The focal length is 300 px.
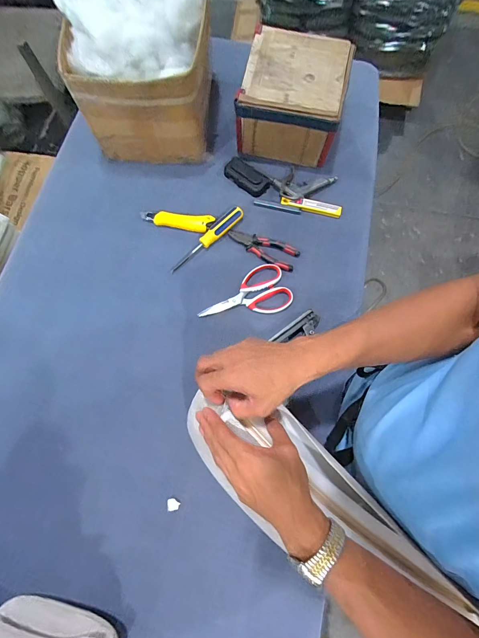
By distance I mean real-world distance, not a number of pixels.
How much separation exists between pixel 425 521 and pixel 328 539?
0.305 feet

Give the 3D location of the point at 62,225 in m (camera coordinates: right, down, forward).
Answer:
(-0.407, -0.216, 0.678)

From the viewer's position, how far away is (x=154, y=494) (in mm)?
510

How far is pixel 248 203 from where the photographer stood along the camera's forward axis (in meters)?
0.67

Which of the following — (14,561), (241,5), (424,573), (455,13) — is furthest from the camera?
(241,5)

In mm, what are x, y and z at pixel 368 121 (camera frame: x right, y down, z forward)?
(320, -491, 739)

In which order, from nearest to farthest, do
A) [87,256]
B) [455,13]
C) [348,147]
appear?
[87,256] < [348,147] < [455,13]

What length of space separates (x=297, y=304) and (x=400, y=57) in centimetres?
164.4

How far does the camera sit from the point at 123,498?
50.9 cm

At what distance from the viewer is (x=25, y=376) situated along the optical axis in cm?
58.3

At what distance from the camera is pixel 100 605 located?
0.47m

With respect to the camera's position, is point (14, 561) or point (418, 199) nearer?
point (14, 561)

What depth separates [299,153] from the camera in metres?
0.68

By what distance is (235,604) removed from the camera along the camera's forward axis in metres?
0.48

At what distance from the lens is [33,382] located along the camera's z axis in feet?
1.89

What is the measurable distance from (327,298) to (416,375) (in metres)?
0.28

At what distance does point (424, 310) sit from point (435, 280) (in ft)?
4.13

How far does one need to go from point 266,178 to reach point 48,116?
166.3 cm

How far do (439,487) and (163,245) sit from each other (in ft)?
1.99

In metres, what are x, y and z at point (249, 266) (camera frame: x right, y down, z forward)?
(0.020, -0.111, 0.629)

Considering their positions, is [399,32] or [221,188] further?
[399,32]

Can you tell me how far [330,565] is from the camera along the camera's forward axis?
275mm

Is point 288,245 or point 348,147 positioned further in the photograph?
point 348,147
